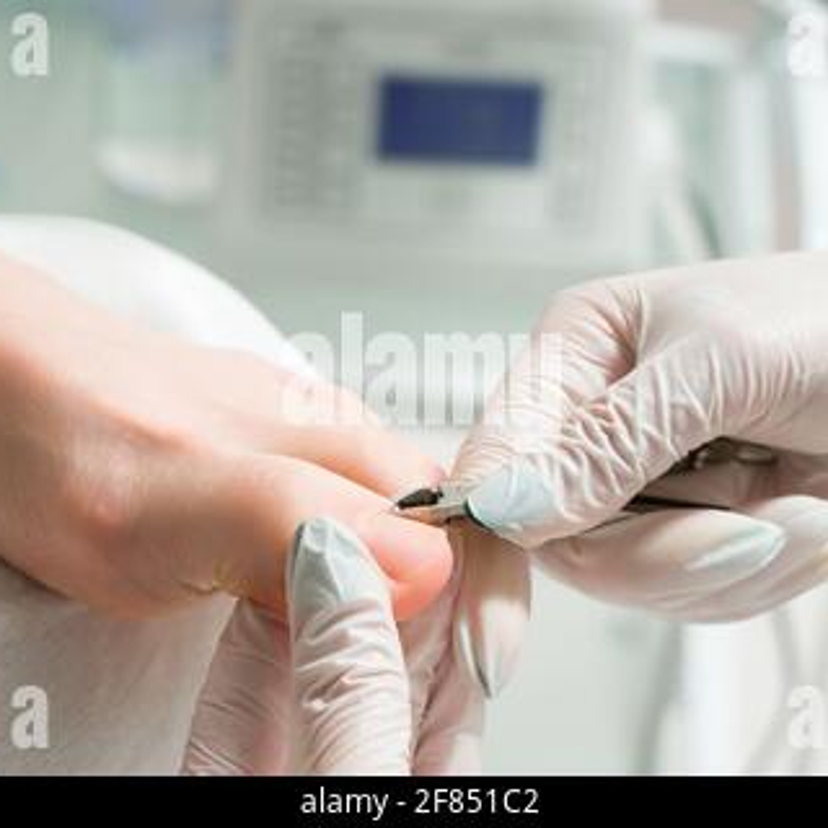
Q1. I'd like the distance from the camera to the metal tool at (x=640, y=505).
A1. ~20.7 in.

